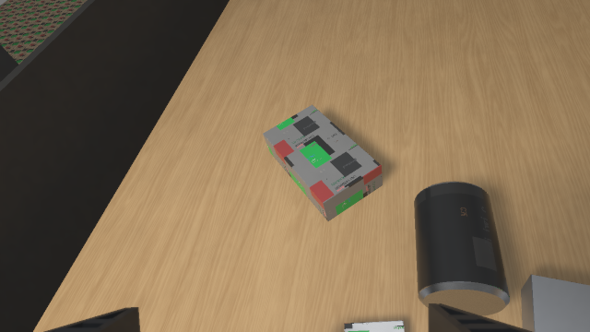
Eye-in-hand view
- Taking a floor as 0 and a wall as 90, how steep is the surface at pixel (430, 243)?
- 45 degrees.
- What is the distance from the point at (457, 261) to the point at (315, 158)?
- 0.209 meters.
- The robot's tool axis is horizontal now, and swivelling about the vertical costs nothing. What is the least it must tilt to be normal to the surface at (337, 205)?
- 0 degrees.
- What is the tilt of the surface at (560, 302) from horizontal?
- 0 degrees.
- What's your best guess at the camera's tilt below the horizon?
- 48 degrees.
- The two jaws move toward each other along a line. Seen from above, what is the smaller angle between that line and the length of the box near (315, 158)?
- 58 degrees.
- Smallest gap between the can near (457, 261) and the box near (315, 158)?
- 0.060 meters.
